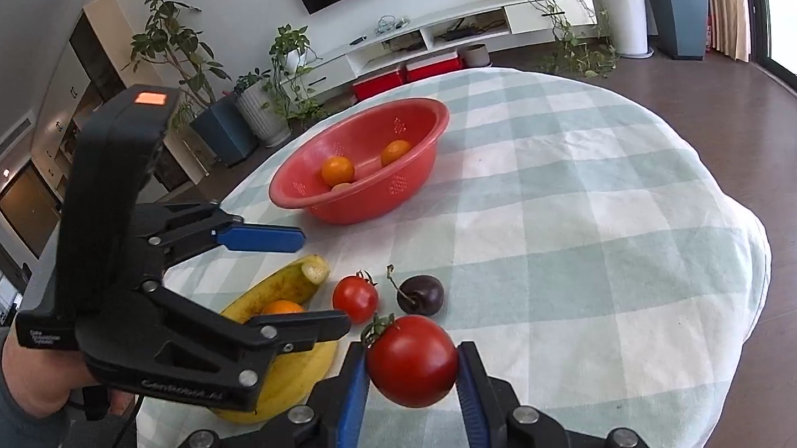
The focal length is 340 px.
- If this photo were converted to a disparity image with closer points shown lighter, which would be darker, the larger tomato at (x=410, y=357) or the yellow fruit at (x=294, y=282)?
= the yellow fruit
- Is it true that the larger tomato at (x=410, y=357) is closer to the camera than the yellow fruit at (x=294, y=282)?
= yes
